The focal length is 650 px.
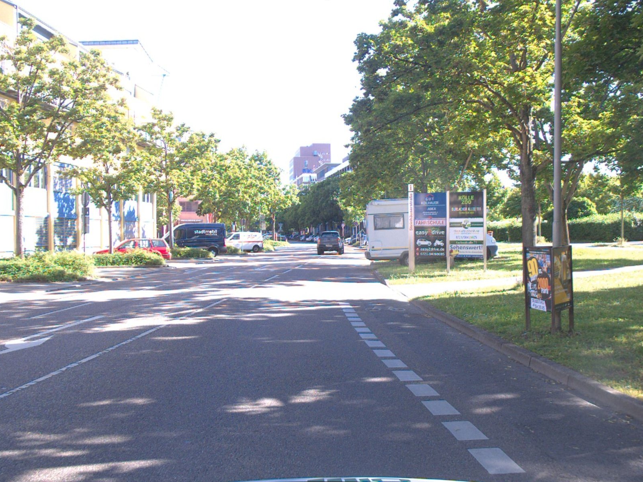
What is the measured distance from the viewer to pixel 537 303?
957 cm

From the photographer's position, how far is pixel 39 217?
131ft

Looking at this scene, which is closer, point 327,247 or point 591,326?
point 591,326

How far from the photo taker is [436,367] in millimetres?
7849

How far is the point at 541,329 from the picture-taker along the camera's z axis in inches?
377

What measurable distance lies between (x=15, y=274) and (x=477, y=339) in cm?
1984

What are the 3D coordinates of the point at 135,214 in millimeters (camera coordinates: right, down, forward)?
(-16225, -2211, 56701)

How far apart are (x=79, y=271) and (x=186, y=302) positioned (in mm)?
11516

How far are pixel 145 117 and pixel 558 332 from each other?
49.4 meters

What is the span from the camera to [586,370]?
7002 millimetres

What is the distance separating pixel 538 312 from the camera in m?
11.5

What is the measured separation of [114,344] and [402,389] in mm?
4772

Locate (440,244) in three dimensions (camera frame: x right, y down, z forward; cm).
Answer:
(435, 11, 2364)

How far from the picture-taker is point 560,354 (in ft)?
26.0

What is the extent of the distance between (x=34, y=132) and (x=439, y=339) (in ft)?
75.9

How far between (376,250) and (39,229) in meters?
23.1

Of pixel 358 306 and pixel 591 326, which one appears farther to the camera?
pixel 358 306

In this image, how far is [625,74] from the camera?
11.1m

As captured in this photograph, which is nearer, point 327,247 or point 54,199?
point 54,199

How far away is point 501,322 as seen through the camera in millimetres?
10485

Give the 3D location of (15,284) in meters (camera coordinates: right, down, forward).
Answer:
(-10.77, 1.48, 22.93)

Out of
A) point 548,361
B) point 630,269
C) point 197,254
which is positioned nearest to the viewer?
point 548,361

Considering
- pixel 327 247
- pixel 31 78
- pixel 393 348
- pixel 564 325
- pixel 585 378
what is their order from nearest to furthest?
1. pixel 585 378
2. pixel 393 348
3. pixel 564 325
4. pixel 31 78
5. pixel 327 247
